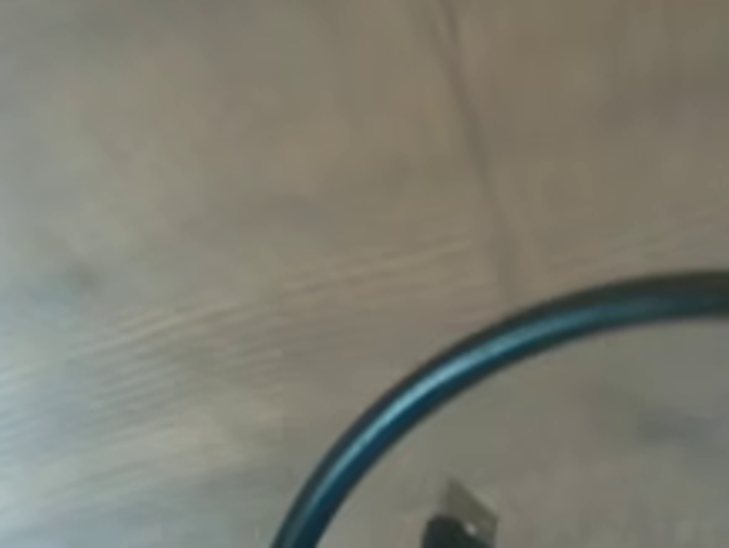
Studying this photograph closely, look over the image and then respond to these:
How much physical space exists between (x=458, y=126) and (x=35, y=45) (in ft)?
0.335

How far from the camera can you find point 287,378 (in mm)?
256

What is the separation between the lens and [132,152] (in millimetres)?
255

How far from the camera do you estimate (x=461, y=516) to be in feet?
0.840

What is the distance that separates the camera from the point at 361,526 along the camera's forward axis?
0.842ft

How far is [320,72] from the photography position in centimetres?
25.3

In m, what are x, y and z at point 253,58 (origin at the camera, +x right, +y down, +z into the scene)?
(-0.026, -0.050, 0.253)

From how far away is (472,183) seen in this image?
25.2 cm

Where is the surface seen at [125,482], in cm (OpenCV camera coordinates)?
(-5.8, 5.0, 25.9)

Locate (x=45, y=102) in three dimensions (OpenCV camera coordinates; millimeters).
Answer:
(-77, -41, 255)

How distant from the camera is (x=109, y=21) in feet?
0.833

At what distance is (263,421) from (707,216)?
111 mm

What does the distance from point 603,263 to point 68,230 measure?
12.5 centimetres

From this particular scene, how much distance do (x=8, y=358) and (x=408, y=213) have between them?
0.335 ft

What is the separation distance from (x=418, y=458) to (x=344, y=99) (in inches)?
3.35

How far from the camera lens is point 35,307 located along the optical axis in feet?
0.845

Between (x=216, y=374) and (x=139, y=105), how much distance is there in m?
0.066

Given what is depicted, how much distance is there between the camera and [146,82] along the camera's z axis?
0.834 feet
